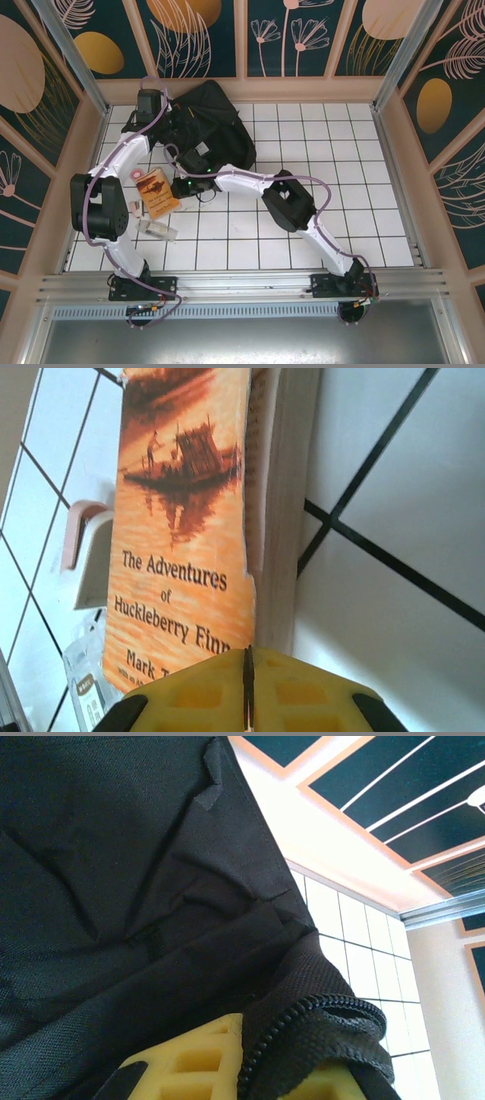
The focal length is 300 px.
The axial distance from the jaws to the book seen at (182, 536) is 4.3 cm.
To point right at the book seen at (182, 536), I need to shift 2.6 cm left and 2.5 cm up.
